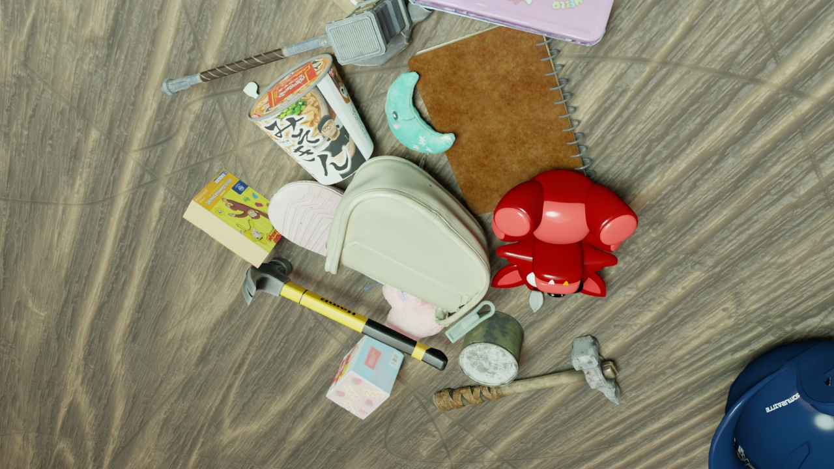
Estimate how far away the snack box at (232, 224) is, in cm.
87.2
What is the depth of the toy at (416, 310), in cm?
92.3
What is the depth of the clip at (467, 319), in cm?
79.4
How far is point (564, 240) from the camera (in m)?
0.671
